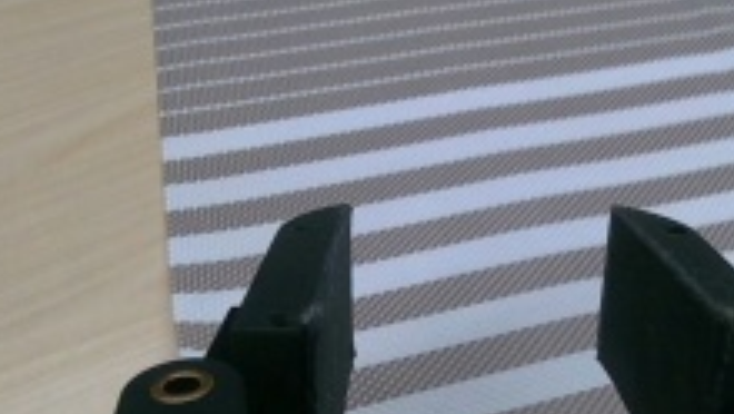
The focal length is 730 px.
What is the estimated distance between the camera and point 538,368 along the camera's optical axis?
0.675 feet

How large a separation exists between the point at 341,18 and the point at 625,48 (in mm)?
118

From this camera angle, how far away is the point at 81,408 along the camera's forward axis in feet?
0.67

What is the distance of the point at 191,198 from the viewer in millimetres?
247

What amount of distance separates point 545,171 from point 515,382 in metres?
0.08

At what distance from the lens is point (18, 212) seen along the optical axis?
245 millimetres

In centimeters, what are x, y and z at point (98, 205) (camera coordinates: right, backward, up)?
(-8.8, -24.6, 0.0)

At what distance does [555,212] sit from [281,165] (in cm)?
9.5

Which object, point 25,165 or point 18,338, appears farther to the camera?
point 25,165

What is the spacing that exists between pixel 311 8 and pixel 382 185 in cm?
10.1

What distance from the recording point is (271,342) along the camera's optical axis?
0.07 m

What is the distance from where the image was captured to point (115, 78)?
285 mm

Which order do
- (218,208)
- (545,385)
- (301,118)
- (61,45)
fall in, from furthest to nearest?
(61,45) → (301,118) → (218,208) → (545,385)

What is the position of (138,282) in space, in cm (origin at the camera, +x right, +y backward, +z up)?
(-7.0, -22.7, -2.3)

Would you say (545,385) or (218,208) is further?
(218,208)

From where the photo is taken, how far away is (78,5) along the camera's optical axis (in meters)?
0.31

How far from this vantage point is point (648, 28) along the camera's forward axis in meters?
0.30

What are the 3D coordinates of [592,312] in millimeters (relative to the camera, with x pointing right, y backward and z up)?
(69, -216, -32)

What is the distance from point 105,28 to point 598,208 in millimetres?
208

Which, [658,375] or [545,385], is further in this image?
[545,385]

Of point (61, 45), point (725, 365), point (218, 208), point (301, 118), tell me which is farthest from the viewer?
point (61, 45)

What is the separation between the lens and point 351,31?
29.9cm

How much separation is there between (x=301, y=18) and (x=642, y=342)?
0.791ft
